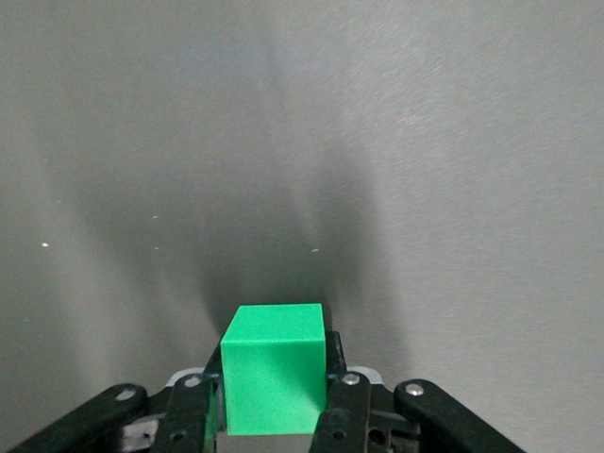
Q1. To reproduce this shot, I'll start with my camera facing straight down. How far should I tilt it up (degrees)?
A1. 10

